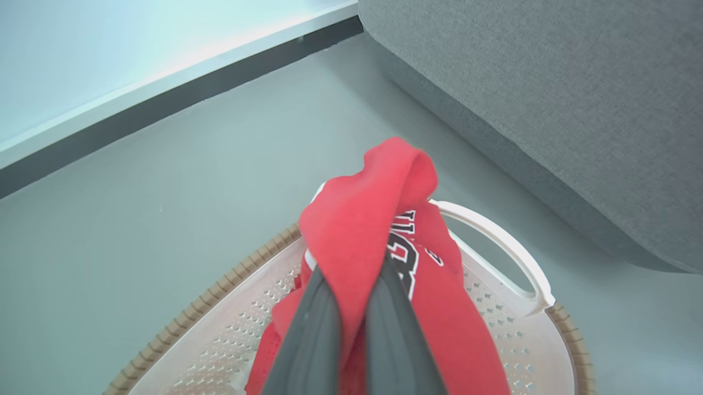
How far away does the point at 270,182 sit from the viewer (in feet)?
1.296

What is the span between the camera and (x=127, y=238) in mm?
342

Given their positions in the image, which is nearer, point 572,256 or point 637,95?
point 637,95

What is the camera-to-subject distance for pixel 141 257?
1.092 ft

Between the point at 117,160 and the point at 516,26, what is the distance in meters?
0.545

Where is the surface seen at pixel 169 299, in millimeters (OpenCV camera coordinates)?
(-224, 112, 315)

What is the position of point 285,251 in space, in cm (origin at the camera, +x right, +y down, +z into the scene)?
(-5.7, 3.6, 22.4)

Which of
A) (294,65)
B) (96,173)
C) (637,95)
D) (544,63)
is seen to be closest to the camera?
(637,95)

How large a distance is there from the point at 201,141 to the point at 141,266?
0.205 m

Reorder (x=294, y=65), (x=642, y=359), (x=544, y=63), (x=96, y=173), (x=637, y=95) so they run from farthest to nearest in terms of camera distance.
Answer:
(x=294, y=65)
(x=96, y=173)
(x=642, y=359)
(x=544, y=63)
(x=637, y=95)

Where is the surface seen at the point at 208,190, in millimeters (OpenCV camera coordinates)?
(-209, -27, 382)

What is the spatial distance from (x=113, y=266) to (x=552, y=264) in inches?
23.19

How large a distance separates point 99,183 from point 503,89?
1.809 ft

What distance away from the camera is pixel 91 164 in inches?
15.05

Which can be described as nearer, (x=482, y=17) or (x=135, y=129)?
(x=482, y=17)

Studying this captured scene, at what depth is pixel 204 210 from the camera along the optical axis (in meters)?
0.367

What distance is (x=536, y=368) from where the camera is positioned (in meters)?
0.201

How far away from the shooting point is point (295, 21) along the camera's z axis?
18.12 inches

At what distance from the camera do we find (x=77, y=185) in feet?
1.203

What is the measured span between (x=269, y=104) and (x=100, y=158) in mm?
273

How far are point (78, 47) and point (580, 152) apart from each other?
23.49 inches

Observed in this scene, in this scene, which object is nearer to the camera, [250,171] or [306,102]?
[250,171]

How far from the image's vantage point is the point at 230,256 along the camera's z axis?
1.130ft
